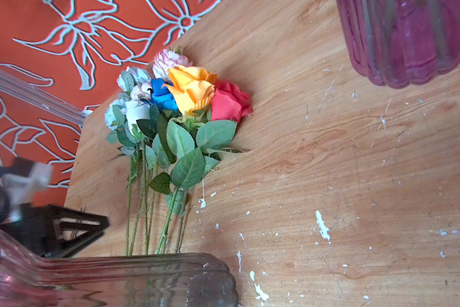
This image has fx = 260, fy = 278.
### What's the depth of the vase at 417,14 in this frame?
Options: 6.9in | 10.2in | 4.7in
6.9in

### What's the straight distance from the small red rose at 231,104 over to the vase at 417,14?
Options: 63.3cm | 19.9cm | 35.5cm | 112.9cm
19.9cm

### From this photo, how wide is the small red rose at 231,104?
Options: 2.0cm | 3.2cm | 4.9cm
4.9cm

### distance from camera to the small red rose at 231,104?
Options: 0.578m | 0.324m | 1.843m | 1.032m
0.324m

